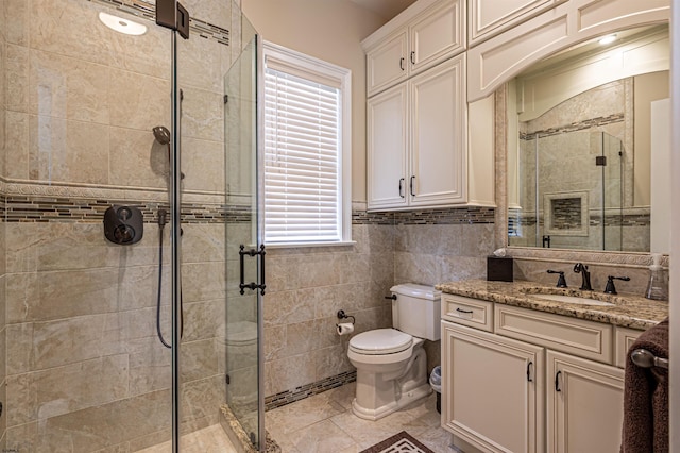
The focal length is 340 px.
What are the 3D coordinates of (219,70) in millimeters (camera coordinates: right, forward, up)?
(-729, 2066, 940)

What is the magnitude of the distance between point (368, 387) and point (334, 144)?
1794 mm

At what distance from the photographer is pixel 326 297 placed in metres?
2.62

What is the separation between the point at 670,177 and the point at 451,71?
6.21 ft

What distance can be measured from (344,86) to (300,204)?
3.37ft

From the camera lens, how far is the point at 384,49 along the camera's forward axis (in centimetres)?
266

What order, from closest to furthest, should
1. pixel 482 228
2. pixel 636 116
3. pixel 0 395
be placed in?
1. pixel 0 395
2. pixel 636 116
3. pixel 482 228

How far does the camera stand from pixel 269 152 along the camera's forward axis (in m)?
2.41

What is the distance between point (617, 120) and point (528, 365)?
1363 mm

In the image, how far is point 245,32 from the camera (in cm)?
199

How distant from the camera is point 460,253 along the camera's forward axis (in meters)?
2.49

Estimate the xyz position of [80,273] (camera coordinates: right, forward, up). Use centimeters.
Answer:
(-126, 166, -23)

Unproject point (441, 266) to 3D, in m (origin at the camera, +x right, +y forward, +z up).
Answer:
(0.78, 2.63, -0.31)

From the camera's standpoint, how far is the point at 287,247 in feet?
7.96

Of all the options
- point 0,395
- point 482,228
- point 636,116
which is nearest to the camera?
point 0,395

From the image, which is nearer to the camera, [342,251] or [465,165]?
[465,165]

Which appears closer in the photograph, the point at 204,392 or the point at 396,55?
the point at 204,392

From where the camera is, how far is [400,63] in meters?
2.52

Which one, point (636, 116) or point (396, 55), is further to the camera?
point (396, 55)

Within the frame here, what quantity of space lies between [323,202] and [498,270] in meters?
1.33

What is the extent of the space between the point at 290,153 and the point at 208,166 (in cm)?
65

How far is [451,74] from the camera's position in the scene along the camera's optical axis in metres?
2.18

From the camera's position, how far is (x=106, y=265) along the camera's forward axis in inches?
68.0
